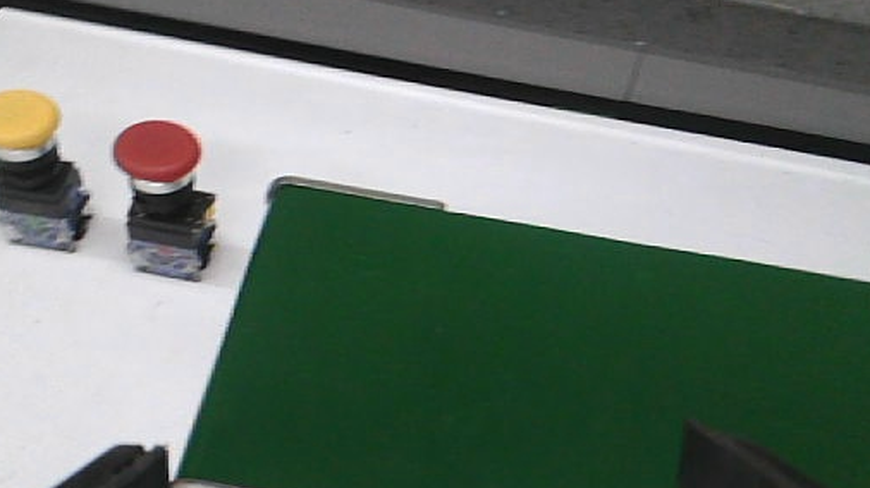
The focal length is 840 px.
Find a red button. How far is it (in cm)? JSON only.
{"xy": [155, 148], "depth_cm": 38.0}
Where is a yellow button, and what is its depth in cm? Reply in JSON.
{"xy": [18, 121], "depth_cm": 38.1}
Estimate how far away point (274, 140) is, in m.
0.504
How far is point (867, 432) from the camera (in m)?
0.330
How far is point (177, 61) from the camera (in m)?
0.543
